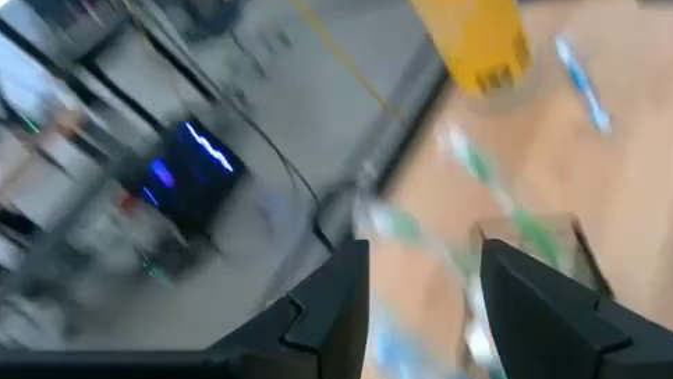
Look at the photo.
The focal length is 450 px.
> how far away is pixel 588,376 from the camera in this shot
0.06 m
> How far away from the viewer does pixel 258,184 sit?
2.55 m
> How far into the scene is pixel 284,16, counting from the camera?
4.19 m
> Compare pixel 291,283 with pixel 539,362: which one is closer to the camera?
pixel 539,362
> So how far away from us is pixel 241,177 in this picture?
2.67 m
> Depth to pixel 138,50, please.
3.25 m
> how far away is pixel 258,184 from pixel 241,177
0.18 m
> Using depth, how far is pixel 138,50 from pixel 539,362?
3.62 m
